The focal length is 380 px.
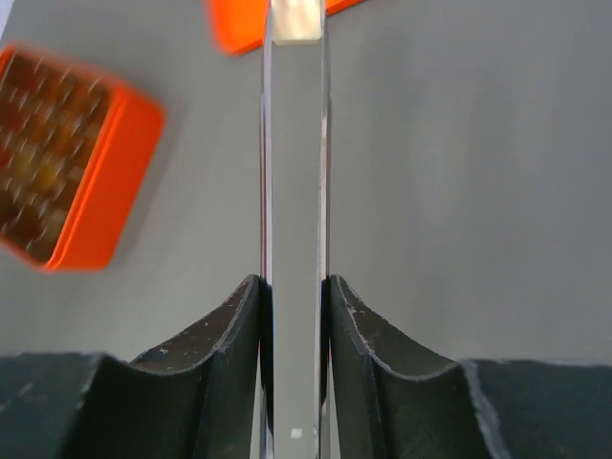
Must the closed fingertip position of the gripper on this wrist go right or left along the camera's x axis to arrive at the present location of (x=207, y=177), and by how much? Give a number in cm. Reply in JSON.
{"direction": "left", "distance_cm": 8.7}

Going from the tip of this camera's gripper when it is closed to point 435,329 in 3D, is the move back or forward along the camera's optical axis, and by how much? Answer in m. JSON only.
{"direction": "forward", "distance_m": 0.115}

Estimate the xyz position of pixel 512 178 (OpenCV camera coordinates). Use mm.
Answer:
(142, -38, 257)

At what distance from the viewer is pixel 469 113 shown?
271mm

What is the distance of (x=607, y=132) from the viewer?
0.24m

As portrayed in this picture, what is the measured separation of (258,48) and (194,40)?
76 mm

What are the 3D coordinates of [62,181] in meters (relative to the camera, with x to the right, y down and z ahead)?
(-0.236, -0.050, 0.360)

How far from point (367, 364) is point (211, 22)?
388 millimetres

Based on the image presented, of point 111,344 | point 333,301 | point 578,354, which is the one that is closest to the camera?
point 333,301

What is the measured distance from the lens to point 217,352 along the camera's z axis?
76 mm

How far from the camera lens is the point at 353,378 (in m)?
0.08

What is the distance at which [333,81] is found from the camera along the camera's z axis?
1.023 feet

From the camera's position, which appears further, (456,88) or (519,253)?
(456,88)

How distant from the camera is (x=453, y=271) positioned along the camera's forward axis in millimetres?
264

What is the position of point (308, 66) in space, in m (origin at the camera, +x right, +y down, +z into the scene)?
(0.001, -0.071, 0.160)

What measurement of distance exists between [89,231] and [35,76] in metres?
0.18

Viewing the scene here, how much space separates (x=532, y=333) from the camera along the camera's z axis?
243 mm

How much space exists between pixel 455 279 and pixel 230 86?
25.8cm

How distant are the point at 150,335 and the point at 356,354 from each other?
0.32 m

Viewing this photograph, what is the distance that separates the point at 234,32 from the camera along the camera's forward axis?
34.8cm

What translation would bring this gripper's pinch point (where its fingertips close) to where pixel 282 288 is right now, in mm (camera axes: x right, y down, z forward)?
(-5, 0, -14)

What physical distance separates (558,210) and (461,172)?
67 mm

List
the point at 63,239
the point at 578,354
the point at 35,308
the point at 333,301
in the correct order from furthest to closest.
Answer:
1. the point at 35,308
2. the point at 63,239
3. the point at 578,354
4. the point at 333,301

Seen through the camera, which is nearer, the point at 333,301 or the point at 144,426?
the point at 144,426

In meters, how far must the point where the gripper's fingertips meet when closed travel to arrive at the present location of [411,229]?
0.15

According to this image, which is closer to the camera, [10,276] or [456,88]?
[456,88]

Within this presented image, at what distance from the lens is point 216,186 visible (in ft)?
1.12
